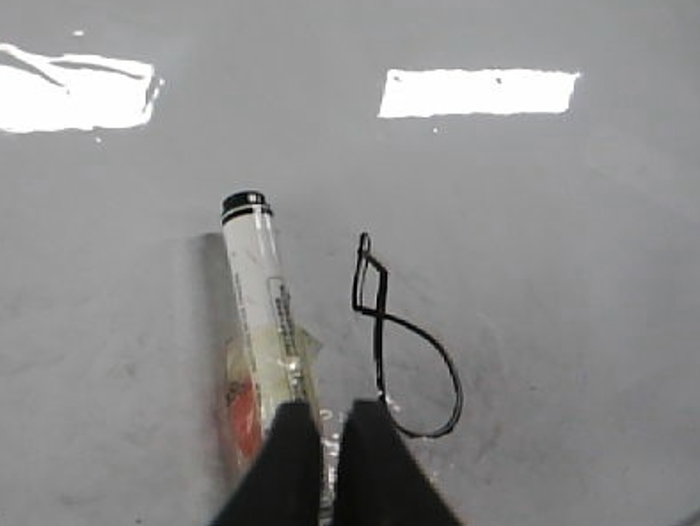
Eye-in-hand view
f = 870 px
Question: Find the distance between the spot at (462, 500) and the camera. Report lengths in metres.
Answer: 0.301 metres

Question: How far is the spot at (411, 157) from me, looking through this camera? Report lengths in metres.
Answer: 0.343 metres

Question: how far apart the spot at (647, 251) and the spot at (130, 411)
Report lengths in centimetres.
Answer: 29.6 centimetres

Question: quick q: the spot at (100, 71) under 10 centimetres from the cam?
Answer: No

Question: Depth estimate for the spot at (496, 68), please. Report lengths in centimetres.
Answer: 40.5 centimetres

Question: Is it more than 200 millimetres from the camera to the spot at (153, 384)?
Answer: Yes

